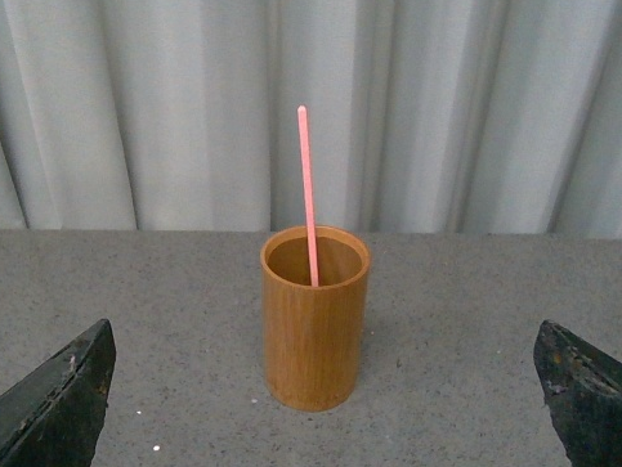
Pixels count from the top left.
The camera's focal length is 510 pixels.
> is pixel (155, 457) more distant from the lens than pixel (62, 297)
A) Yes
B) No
B
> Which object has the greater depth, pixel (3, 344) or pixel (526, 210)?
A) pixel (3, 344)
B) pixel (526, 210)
B
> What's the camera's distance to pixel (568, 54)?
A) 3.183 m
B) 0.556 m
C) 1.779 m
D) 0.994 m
B
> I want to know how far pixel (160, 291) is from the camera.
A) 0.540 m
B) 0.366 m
A
